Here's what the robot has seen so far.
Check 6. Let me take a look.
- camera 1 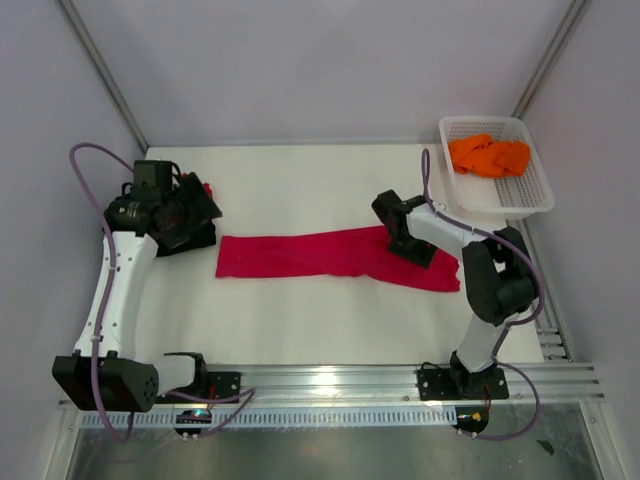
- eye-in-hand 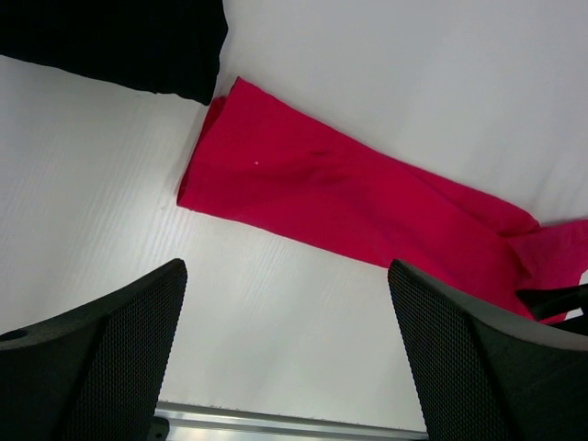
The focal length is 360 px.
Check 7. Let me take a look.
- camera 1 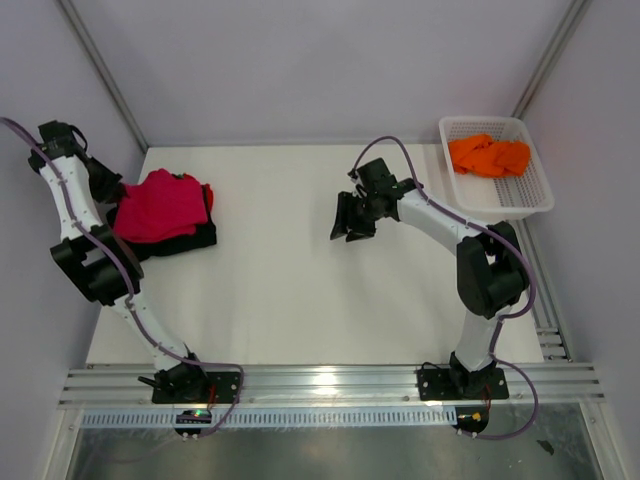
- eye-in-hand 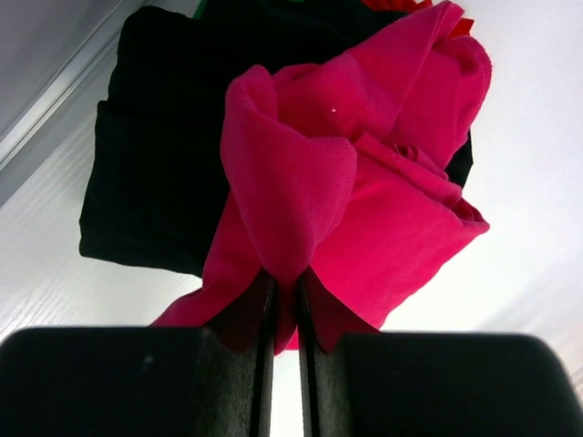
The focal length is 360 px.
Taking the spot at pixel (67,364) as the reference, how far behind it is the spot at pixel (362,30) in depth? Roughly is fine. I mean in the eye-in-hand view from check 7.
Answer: 178 millimetres.
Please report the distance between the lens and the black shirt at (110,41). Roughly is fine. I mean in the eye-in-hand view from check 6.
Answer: 242 millimetres.
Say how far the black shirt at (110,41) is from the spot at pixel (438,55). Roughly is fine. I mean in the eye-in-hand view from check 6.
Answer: 332 millimetres.
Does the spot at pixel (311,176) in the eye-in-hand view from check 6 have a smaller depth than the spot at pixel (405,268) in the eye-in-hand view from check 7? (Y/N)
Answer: N.
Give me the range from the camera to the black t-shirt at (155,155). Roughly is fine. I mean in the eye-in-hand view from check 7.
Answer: 194 millimetres.
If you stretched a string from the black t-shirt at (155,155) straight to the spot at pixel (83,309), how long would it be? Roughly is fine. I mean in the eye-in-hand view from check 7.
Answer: 209 millimetres.
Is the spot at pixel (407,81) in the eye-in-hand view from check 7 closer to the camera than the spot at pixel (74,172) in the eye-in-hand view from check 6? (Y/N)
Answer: Y.
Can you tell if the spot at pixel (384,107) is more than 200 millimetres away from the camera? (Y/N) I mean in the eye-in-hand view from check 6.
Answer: Y.
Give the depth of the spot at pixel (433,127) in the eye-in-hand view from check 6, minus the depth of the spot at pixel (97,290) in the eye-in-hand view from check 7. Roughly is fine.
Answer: 105 millimetres.
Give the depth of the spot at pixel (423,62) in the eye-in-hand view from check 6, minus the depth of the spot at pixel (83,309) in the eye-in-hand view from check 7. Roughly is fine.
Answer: 72 millimetres.
